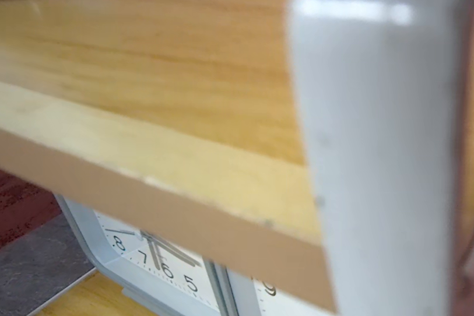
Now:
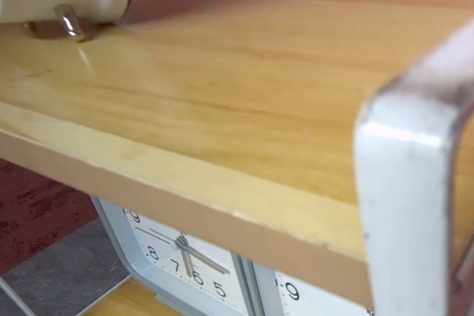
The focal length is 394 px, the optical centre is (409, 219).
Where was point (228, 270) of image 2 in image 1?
[198, 263]
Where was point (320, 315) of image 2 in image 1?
[300, 313]
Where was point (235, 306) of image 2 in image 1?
[207, 301]
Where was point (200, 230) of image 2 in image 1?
[102, 210]
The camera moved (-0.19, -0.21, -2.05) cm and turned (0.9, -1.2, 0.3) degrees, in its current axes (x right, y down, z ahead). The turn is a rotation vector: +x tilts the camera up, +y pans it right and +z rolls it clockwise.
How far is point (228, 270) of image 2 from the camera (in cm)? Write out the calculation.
In image 1: (198, 263)
Lens distortion: small
Without the rotation = (198, 263) rotated by (-0.9, 1.2, -0.3) degrees = (208, 270)
Parallax in x = 208 - 228 = -20 px
Pixels from centre = 208 - 409 = -201 px
Depth = (focal length · move right - pixels from centre · move ahead) / parallax = (394 · (-0.19) - (-201) · (-2.05)) / (-20) = (-74.86 - 412.05) / (-20) = -486.91 / (-20) = 24.3 cm
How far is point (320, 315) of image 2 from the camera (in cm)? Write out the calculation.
In image 1: (300, 313)
Lens distortion: small, but non-square pixels can throw off triangulation
Estimated depth ≈ 20.8 cm
